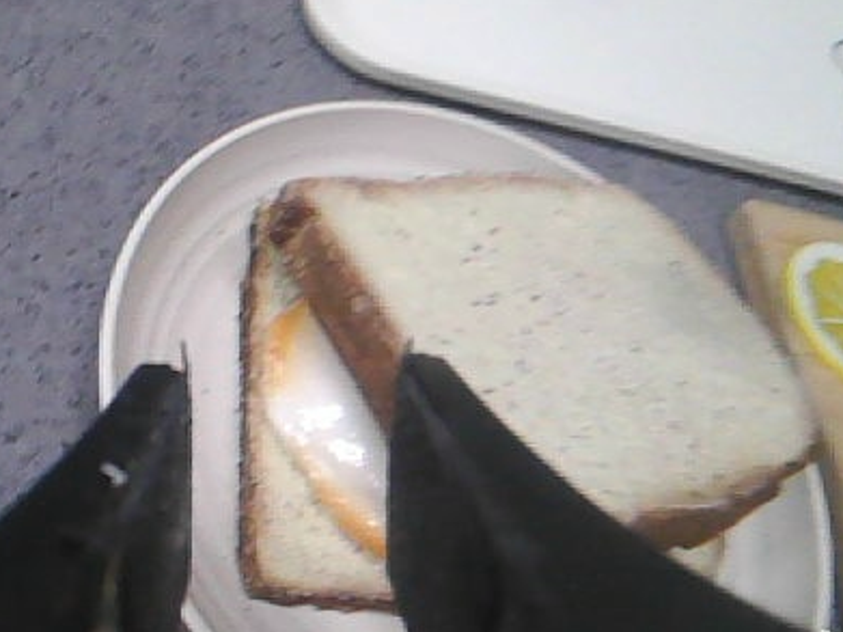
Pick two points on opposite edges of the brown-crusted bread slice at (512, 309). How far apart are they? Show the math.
Physical size ~ 15.3 cm
Edges: (275, 205), (813, 443)
Apparent size = sqrt((813 - 275)**2 + (443 - 205)**2) = 588 px
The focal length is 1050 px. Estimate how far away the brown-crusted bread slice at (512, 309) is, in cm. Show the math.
Depth = focal length * physical size / apparent size = 1050 * 15.3 / 588 = 27.3 cm
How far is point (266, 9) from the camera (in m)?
0.378
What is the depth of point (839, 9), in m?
0.500
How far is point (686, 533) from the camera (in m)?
0.244
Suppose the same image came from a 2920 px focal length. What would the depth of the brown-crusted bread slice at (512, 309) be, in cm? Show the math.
Depth = focal length * physical size / apparent size = 2920 * 15.3 / 588 = 76.0 cm
